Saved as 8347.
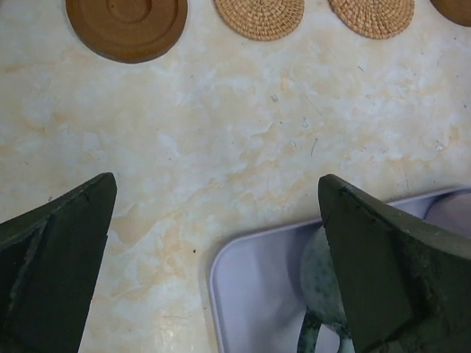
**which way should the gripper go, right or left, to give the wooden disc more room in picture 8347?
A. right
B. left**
A

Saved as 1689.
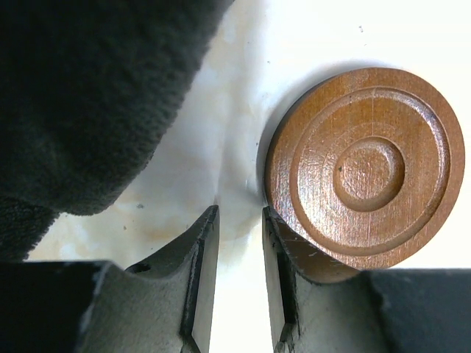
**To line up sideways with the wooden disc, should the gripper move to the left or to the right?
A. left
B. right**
B

